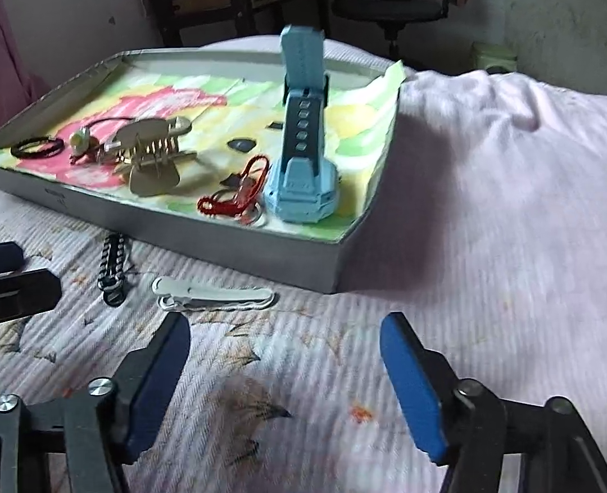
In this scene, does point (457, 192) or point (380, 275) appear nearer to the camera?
point (380, 275)

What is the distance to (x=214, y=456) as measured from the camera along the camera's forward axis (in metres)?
0.10

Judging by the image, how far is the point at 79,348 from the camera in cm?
12.7

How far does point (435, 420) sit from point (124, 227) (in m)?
0.18

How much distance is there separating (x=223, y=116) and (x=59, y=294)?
0.21m

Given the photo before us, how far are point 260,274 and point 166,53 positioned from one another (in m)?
0.34

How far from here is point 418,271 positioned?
0.577 ft

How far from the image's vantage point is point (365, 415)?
0.390 feet

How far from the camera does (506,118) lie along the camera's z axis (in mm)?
313

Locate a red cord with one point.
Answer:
(243, 186)

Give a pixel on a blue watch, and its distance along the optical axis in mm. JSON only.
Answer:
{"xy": [302, 164], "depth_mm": 172}

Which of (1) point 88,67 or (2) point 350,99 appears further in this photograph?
(1) point 88,67

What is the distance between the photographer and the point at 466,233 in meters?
0.20

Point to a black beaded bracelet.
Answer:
(113,269)

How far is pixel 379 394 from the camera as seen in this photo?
4.96 inches

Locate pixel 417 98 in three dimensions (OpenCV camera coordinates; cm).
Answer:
(13.2, -16.6, 35.4)

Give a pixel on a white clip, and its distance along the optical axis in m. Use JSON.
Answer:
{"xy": [212, 293], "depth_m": 0.159}

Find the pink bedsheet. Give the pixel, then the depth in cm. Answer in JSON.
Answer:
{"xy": [531, 243], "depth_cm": 18.5}

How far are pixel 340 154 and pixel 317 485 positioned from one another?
0.21 meters

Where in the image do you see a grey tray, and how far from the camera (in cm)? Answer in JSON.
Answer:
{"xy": [179, 220], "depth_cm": 15.4}

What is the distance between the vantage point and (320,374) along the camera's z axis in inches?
5.08

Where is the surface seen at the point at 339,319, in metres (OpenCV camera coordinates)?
(0.016, 0.032, 0.150)

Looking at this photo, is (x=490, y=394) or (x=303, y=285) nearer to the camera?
(x=490, y=394)
